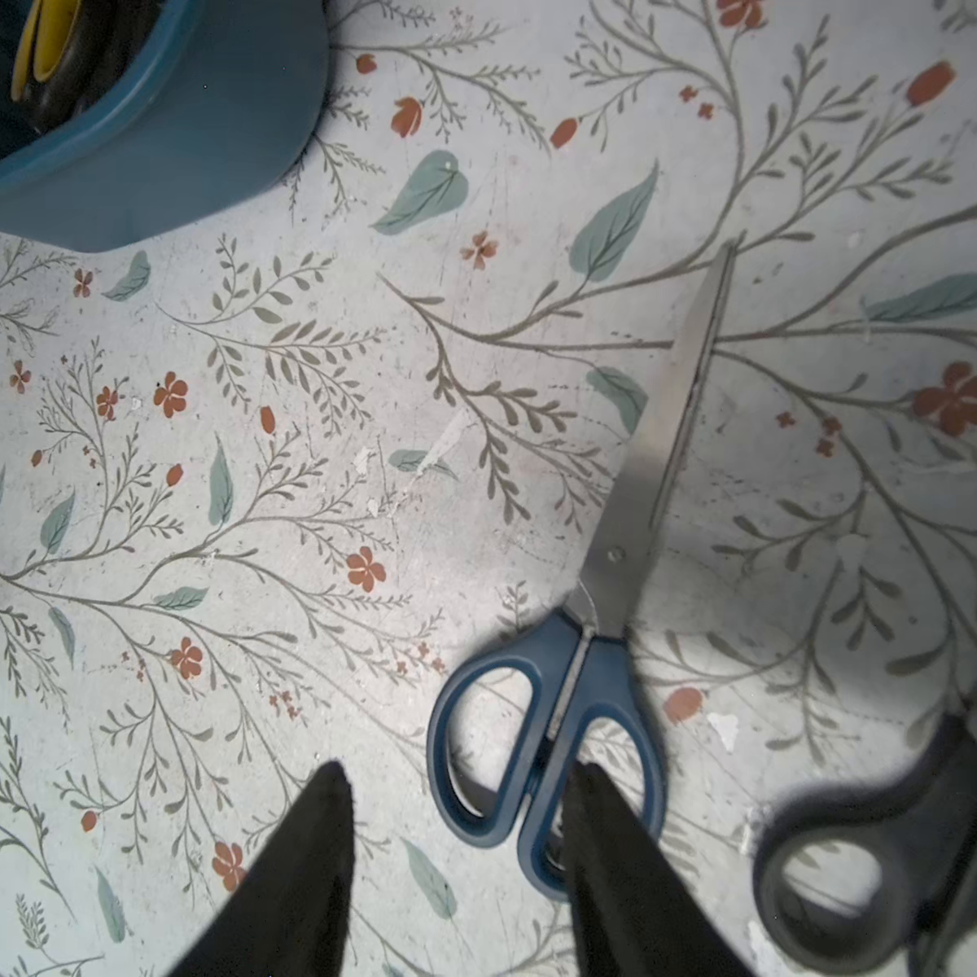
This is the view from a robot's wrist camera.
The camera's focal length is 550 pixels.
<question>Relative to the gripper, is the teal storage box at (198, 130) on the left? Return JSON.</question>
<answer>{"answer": true}</answer>
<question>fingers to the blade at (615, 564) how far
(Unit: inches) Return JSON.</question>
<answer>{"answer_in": 2.9}</answer>
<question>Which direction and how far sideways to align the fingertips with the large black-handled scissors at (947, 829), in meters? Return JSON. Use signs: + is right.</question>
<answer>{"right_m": 0.106}</answer>
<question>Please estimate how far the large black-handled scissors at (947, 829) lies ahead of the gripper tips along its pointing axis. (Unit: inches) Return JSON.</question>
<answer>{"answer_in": 0.6}</answer>
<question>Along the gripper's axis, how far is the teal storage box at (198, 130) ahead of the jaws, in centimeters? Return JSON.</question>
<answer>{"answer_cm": 11.5}</answer>
